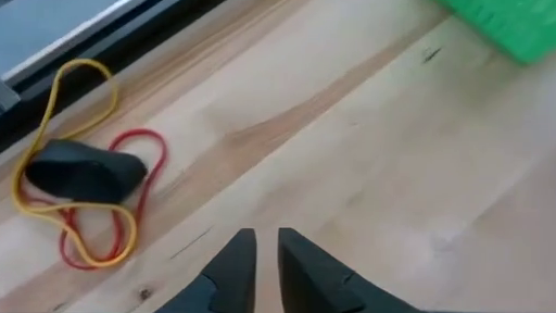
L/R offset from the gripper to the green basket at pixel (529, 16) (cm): right by 12.6
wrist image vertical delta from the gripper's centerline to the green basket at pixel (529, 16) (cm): up by 7.3
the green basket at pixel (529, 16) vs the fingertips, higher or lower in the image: higher
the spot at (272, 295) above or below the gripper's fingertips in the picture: below
